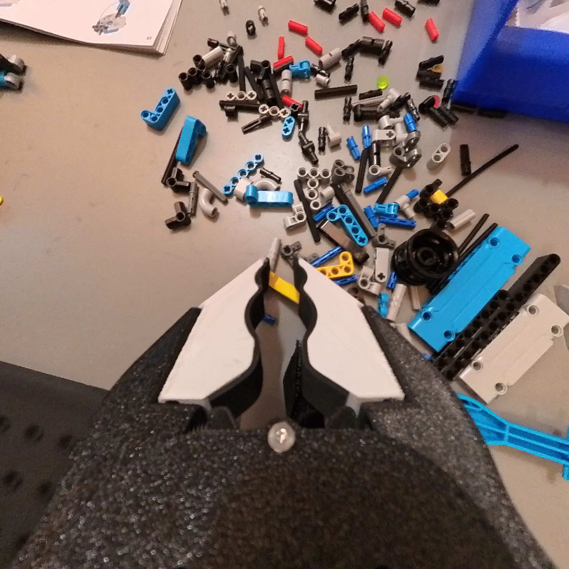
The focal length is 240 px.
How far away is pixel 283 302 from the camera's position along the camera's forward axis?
6.37 inches

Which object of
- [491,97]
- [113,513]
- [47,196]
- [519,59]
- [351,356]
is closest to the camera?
[113,513]

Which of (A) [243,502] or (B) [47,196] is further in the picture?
(B) [47,196]

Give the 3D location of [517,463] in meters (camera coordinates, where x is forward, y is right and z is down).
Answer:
(0.140, 0.137, 0.105)

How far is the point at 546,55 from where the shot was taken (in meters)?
0.12

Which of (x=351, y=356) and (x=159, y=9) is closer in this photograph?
(x=351, y=356)

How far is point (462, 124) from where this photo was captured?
0.17 meters

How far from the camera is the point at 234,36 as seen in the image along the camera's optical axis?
18.4cm

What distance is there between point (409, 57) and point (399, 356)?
0.23m

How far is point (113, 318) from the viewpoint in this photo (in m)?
0.17

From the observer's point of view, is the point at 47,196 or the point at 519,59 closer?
the point at 519,59

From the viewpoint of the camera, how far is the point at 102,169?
7.20 inches

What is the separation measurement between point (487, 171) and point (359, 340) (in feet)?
0.56

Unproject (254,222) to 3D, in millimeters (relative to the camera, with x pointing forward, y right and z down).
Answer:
(171, -21, -44)

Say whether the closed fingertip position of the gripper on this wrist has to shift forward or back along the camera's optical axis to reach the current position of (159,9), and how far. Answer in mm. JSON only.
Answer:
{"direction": "forward", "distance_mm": 43}

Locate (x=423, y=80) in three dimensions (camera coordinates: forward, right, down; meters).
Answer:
(0.171, 0.100, -0.147)

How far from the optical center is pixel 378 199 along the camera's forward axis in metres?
0.16

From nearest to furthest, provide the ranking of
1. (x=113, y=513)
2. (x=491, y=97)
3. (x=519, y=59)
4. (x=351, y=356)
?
(x=113, y=513) → (x=351, y=356) → (x=519, y=59) → (x=491, y=97)

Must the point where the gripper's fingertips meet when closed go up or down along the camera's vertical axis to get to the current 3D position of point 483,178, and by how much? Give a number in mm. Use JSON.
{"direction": "up", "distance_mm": 58}

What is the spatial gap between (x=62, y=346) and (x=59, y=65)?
0.23 m

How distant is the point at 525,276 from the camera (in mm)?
149

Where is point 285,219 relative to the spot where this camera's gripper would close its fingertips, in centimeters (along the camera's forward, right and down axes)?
(1.0, 0.2, -2.9)

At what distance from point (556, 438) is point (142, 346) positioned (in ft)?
0.82

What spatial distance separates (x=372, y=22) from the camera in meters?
0.18

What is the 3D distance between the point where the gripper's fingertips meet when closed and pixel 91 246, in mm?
143

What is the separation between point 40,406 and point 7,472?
0.113ft

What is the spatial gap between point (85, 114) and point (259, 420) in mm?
267
